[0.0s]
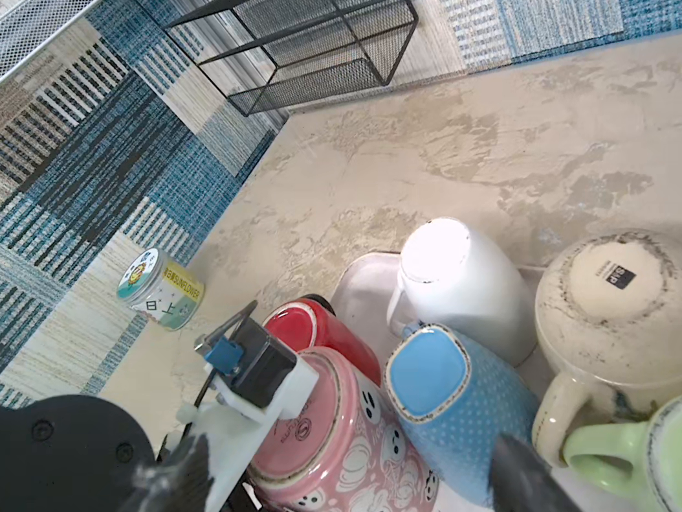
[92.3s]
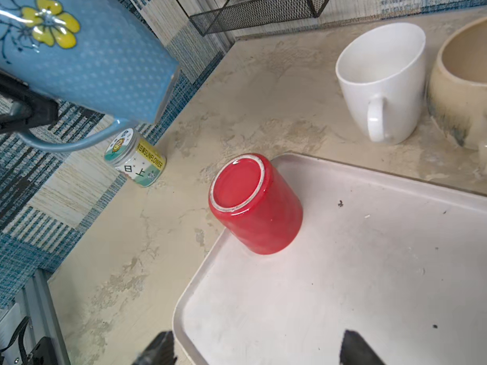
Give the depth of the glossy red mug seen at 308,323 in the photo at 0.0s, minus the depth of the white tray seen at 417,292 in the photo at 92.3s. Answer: 0.107 meters
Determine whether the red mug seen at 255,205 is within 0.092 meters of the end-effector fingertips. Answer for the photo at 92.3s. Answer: No
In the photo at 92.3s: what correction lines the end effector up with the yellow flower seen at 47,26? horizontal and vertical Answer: Left 0.133 meters, up 0.103 meters
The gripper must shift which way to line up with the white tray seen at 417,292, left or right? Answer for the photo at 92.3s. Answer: Right
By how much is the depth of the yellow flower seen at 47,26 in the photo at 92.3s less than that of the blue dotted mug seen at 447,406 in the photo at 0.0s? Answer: 0.061 meters
